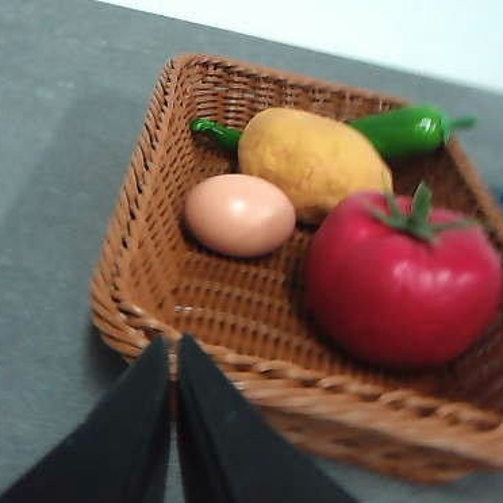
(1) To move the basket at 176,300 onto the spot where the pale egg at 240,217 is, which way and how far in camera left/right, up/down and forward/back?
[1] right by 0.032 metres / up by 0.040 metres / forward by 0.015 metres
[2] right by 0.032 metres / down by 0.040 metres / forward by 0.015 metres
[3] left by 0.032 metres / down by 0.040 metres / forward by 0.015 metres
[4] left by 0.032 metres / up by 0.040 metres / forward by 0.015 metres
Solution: 1
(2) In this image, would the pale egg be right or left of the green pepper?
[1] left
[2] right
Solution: 1
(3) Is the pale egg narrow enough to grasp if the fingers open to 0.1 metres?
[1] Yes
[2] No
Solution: 1
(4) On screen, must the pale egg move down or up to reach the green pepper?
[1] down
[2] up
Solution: 2
